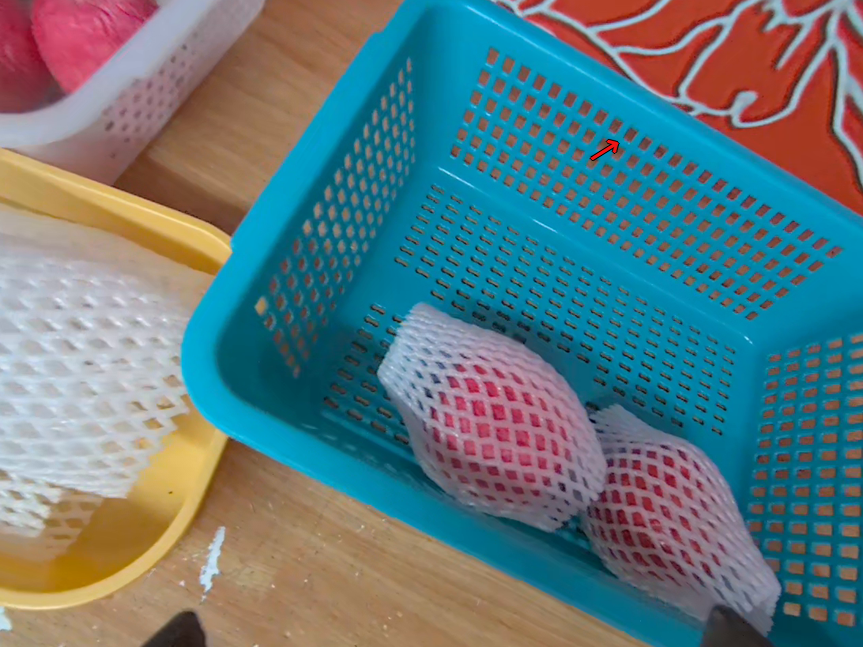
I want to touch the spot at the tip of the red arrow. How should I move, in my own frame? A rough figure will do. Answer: right by 10 cm / up by 4 cm / forward by 28 cm
